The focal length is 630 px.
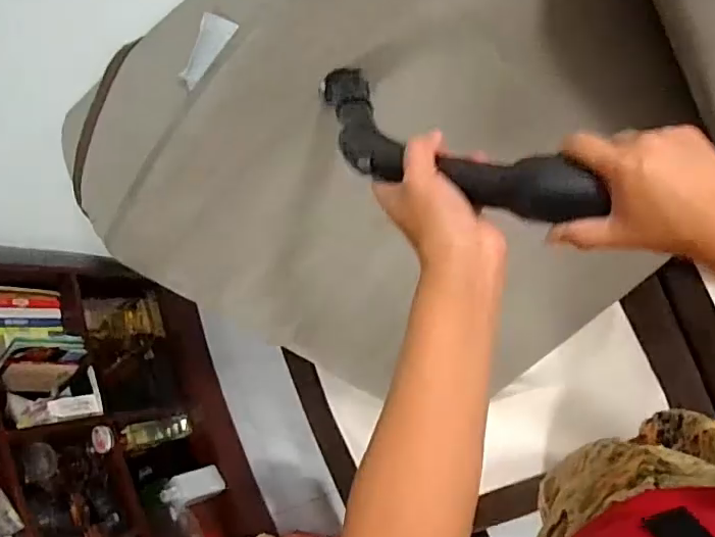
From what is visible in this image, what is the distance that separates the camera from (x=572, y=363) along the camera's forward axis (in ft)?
3.508

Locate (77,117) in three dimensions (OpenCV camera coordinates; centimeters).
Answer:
(-52.5, -27.0, 103.7)

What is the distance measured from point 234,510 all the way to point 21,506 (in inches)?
27.60

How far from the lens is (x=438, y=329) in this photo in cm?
40.2

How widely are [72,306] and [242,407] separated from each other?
1.876ft

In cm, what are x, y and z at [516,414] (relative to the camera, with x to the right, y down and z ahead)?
(28.4, 26.7, 109.6)

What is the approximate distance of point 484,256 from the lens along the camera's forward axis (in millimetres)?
415

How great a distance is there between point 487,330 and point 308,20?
432 mm

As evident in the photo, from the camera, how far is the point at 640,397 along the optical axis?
1.012 meters

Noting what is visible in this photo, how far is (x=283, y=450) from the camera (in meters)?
1.624

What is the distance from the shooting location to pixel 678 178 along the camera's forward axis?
0.357 meters

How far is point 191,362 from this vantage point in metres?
1.862

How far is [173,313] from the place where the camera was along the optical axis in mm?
1896

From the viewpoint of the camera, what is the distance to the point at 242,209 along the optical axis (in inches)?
33.04

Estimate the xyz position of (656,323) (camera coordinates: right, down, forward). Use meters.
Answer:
(0.526, 0.096, 1.016)
